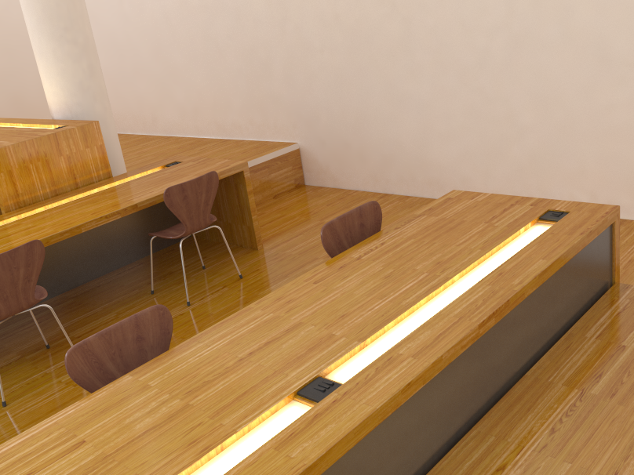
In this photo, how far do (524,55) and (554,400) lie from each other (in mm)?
2742

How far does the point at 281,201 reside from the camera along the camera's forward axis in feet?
18.5

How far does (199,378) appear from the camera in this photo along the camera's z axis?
1.98 meters

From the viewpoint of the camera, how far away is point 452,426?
2036 mm

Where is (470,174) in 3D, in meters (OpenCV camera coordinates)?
(1.07, -0.44, 4.87)

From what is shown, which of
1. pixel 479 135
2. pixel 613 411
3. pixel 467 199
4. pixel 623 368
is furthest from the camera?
pixel 479 135

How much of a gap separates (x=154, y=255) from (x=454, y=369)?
10.6 ft

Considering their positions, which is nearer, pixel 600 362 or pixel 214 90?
pixel 600 362

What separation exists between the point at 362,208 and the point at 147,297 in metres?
1.77

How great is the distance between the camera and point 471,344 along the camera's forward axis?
203 cm

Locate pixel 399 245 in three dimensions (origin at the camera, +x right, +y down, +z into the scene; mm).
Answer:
(322, 32, 2717)

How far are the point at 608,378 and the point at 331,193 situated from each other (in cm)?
360

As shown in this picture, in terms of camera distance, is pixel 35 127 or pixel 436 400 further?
pixel 35 127

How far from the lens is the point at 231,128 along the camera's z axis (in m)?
6.42

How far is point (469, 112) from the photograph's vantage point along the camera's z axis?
4.70 meters

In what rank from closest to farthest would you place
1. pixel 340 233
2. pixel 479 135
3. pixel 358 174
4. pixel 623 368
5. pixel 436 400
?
1. pixel 436 400
2. pixel 623 368
3. pixel 340 233
4. pixel 479 135
5. pixel 358 174

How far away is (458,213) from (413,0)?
228 cm

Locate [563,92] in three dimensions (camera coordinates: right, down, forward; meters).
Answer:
(1.49, -0.87, 4.23)

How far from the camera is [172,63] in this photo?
6.67 meters

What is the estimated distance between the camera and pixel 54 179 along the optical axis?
4.34m

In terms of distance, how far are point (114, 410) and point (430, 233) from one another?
1.44 meters

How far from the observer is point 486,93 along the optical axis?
4572 millimetres

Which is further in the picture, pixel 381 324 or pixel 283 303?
pixel 283 303
